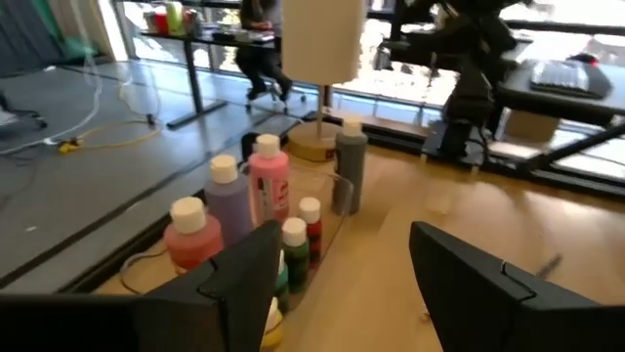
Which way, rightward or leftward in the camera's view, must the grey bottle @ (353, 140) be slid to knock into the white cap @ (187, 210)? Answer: Leftward
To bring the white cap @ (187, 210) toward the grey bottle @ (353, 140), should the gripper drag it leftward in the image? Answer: No
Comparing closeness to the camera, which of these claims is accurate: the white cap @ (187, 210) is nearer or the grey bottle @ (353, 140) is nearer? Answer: The white cap is nearer
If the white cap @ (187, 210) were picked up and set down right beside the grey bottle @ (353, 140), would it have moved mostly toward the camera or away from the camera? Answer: Away from the camera
